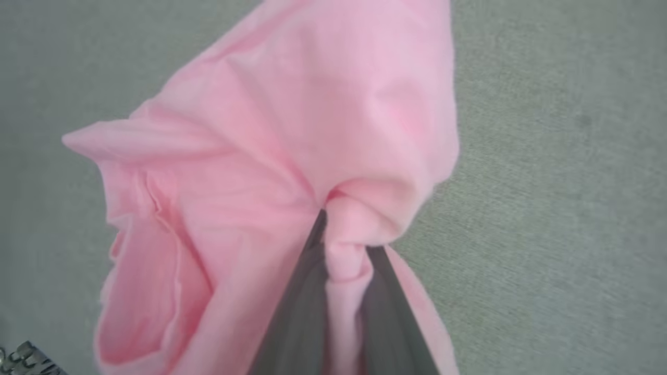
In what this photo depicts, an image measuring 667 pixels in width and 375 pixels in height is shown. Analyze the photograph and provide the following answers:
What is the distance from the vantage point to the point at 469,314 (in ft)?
0.455

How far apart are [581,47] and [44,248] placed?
1.340ft

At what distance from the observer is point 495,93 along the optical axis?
16.1cm

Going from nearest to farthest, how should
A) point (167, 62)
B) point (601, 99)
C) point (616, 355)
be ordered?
1. point (616, 355)
2. point (601, 99)
3. point (167, 62)

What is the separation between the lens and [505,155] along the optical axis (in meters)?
0.152

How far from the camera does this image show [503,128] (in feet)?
0.509

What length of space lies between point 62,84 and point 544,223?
36.2cm

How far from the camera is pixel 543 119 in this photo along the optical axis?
6.08 inches

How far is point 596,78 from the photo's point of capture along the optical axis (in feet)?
0.519

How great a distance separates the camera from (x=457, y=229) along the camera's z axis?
0.481 feet

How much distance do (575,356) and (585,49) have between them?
18.9cm

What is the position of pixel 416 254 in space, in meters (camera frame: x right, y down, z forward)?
(0.047, 0.039, 0.147)

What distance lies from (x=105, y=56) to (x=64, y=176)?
100 mm

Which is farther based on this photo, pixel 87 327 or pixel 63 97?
pixel 63 97

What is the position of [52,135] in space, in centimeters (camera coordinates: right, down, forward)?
(-22.2, -4.0, 19.3)

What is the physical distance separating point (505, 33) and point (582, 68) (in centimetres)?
5.4

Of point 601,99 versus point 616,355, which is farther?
point 601,99

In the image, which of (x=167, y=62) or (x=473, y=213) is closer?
(x=473, y=213)

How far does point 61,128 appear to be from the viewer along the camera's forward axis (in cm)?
19.3

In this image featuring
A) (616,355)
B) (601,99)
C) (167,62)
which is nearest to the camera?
(616,355)

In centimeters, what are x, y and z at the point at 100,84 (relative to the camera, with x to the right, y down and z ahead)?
(-18.2, -8.0, 19.5)

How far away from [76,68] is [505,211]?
333 mm

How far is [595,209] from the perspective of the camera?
0.463 feet
